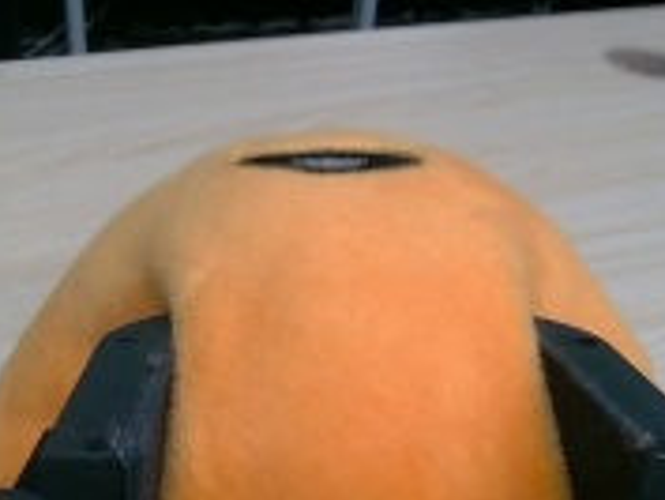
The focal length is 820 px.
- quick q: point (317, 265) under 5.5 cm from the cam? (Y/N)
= N
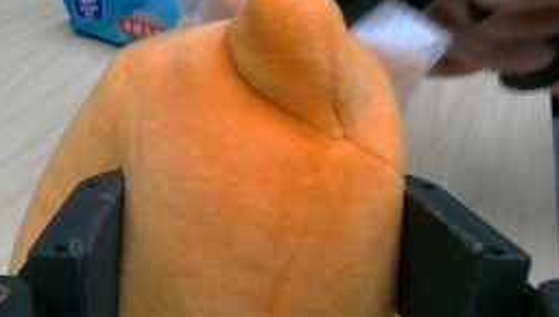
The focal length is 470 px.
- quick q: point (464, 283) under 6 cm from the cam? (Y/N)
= N
